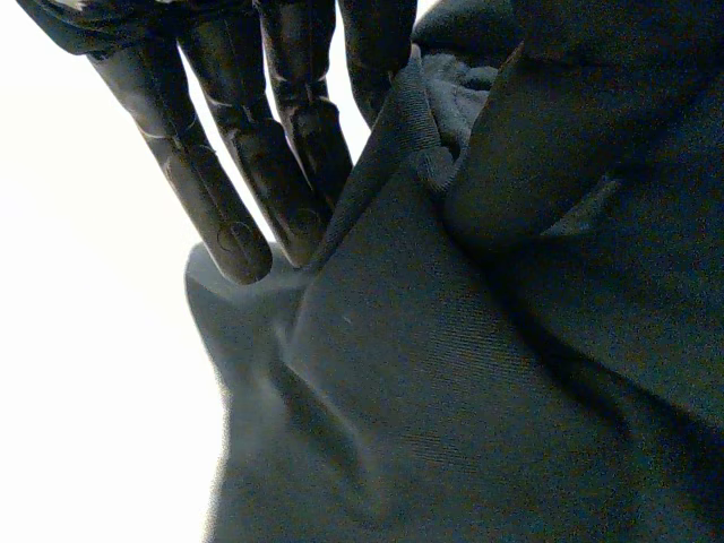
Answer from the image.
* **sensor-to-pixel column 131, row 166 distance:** 23.2 inches
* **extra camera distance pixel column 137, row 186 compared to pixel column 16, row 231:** 4.0 inches
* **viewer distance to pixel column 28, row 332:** 16.8 inches
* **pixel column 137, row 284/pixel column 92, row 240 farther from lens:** pixel column 92, row 240
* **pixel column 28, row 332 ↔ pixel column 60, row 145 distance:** 9.2 inches
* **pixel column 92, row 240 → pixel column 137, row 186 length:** 3.7 inches
